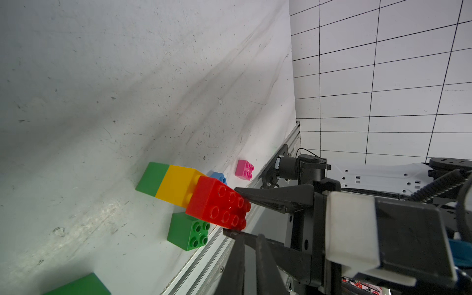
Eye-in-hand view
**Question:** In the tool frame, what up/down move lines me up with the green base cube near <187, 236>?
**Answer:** Go 8.7 centimeters down.

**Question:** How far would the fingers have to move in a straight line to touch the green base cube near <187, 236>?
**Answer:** Something like 13.0 centimeters.

